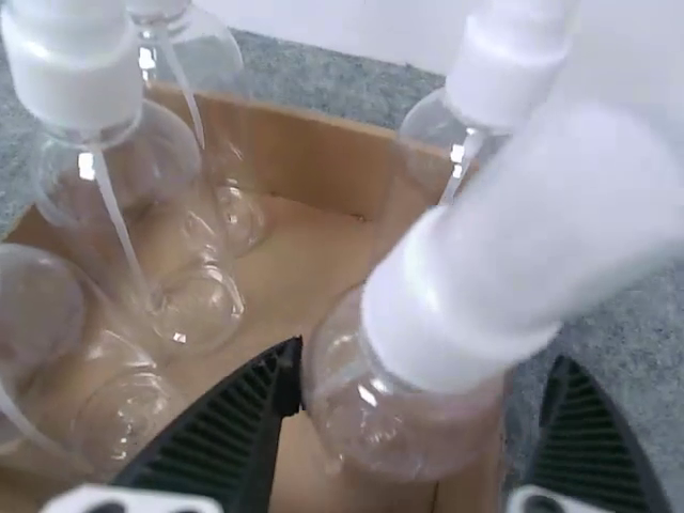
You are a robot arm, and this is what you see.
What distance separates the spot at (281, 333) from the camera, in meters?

Close to 0.192m.

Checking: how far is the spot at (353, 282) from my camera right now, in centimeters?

The depth is 20.8cm.

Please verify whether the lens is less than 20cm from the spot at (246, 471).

Yes.

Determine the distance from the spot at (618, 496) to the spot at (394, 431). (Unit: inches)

I'd say 1.6in.

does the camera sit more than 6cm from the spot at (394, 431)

Yes.

